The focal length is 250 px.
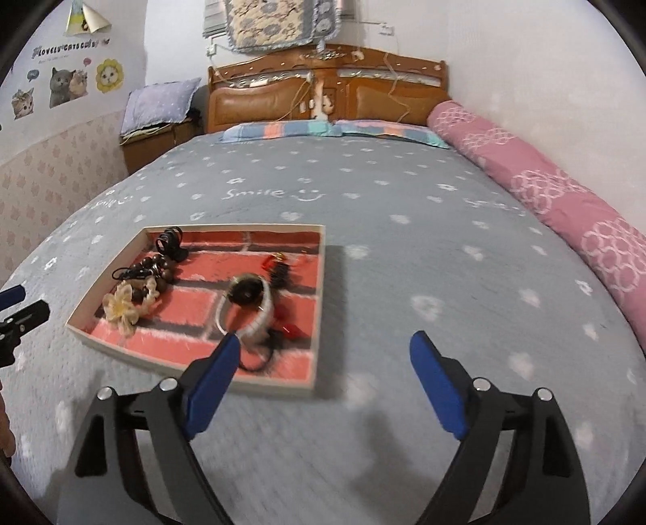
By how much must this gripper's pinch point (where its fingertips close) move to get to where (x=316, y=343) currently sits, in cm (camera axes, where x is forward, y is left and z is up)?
(7.6, 0.8, -3.0)

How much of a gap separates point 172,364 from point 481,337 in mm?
317

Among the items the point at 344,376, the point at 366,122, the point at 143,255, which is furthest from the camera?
the point at 366,122

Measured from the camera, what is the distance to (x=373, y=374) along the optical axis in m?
0.213

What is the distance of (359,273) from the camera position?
329mm

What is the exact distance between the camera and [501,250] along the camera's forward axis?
36.9 centimetres

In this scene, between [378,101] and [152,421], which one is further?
[378,101]

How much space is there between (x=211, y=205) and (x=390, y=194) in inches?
16.38

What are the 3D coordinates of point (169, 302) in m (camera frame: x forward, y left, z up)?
(0.274, 0.199, -0.048)

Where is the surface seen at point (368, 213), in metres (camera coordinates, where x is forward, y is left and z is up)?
(0.470, -0.086, 0.100)

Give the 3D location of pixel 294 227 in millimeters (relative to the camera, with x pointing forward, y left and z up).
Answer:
(362, 44, 56)

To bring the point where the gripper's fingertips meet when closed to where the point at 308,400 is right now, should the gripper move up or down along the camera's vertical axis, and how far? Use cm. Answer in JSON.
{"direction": "down", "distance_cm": 8.1}

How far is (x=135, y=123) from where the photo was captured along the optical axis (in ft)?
4.134

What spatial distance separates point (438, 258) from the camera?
1.160ft

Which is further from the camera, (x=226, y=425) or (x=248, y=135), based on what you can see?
(x=248, y=135)

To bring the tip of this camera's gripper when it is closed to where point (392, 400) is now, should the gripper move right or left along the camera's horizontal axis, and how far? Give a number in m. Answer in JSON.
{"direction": "right", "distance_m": 0.059}

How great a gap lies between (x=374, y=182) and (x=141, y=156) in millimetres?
1846

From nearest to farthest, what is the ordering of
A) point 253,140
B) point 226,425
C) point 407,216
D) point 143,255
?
point 226,425 → point 143,255 → point 407,216 → point 253,140

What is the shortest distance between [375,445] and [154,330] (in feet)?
0.865

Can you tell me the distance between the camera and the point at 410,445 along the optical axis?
0.154 metres

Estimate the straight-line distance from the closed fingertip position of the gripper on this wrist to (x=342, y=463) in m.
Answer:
0.119

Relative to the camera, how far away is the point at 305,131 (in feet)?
3.945

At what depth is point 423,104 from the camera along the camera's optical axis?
1.341m

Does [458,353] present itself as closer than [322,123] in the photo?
Yes

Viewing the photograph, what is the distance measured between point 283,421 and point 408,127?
1561mm

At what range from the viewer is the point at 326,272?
0.331 meters

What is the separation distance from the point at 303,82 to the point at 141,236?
160.1 centimetres
